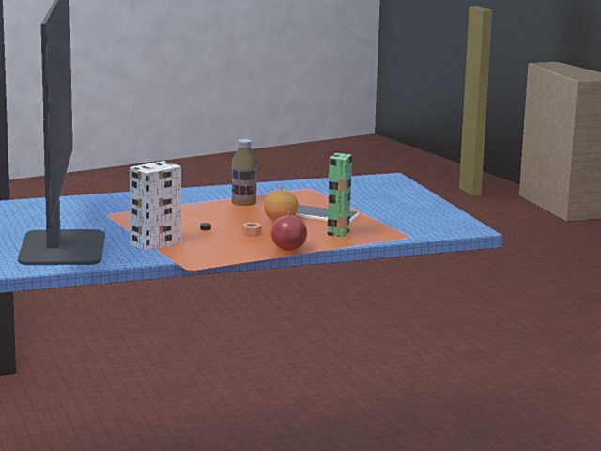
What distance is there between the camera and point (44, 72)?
2.639 metres

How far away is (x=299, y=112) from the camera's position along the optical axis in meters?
7.259

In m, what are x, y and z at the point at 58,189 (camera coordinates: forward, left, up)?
(2.901, 0.481, 0.072)

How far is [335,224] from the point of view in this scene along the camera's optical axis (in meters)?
3.178

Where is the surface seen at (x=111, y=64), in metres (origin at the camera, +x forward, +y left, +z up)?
(6.635, 0.862, 0.733)

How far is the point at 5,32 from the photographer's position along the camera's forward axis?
248.87 inches

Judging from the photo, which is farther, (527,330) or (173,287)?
(173,287)

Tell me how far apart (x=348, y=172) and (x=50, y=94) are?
74.0 cm

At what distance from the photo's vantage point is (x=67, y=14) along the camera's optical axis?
3135 millimetres

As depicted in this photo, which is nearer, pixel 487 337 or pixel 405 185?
pixel 405 185

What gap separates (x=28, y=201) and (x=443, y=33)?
3885 millimetres

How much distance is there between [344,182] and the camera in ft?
10.321

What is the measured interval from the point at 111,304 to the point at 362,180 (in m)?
1.600

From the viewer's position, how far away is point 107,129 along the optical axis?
6.708 m

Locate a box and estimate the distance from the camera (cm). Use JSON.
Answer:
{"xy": [339, 194], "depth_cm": 315.7}

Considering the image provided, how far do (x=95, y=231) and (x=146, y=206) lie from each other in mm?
181

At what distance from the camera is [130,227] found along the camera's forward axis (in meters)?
3.083

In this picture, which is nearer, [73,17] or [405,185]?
[405,185]
